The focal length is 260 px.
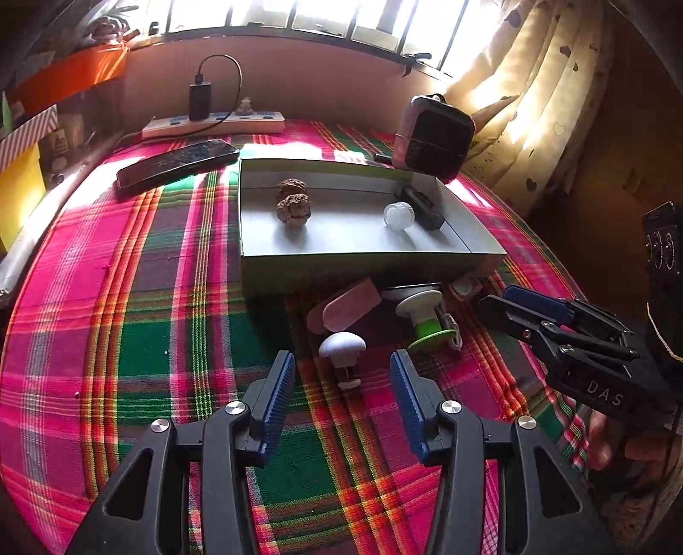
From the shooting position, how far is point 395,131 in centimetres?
60.2

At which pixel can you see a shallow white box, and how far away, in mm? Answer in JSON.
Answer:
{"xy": [363, 267], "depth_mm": 173}

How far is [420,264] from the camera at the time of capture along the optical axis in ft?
0.619

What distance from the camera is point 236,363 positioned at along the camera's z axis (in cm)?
13.7

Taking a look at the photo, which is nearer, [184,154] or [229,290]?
[229,290]

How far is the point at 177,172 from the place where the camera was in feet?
0.779

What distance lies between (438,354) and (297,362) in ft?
0.320

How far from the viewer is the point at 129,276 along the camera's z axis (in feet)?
0.492

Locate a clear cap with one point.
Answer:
[398,216]

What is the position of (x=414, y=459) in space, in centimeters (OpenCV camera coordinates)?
(4.1, 9.5, 12.2)

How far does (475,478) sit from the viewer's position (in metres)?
0.045

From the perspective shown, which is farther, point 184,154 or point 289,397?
point 184,154

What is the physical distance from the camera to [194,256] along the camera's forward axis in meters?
0.177

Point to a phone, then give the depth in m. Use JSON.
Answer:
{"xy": [177, 162], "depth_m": 0.243}

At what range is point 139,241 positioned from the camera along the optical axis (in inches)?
6.76

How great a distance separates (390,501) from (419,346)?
9.4 cm

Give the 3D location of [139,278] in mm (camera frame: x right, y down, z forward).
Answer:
(-147, -8, 151)

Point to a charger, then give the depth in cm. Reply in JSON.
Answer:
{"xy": [200, 102], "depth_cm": 31.0}

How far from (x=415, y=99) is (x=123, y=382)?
1.462 ft

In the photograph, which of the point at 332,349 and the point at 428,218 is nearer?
the point at 332,349

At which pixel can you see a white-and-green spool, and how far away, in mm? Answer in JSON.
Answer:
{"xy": [425, 318], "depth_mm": 160}

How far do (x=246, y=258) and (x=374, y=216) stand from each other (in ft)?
0.533

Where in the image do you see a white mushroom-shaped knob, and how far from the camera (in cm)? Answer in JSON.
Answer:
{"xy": [342, 348], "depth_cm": 13.6}
